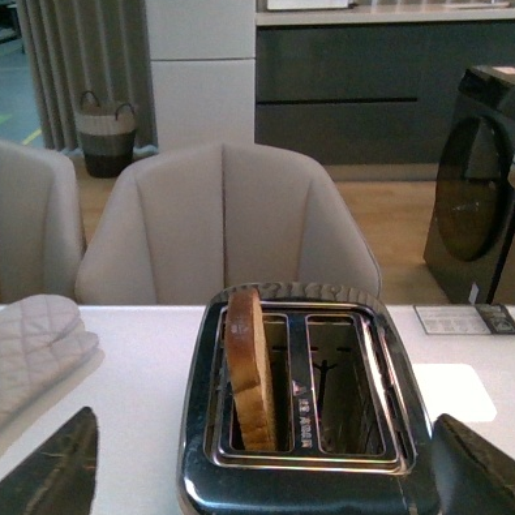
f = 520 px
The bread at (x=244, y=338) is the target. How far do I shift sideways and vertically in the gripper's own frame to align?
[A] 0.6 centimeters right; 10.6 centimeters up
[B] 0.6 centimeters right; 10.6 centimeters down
B

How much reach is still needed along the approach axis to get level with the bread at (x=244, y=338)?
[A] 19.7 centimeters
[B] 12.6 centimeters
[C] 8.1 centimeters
A

